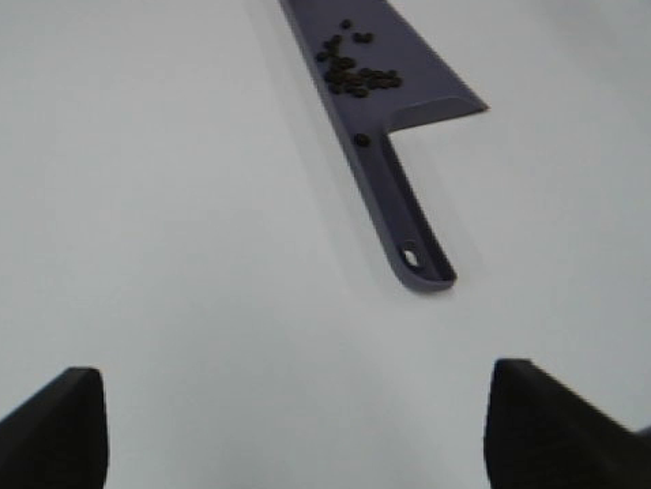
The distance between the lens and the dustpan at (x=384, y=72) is 0.518 meters.
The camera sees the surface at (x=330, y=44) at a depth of 0.531 meters.
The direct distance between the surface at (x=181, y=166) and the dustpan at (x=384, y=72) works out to 0.173 meters.
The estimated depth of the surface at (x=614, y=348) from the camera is 0.396 meters.
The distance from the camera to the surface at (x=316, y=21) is 0.550 meters.
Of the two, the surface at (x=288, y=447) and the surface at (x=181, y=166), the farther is the surface at (x=181, y=166).
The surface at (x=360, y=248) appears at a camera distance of 0.430 meters.
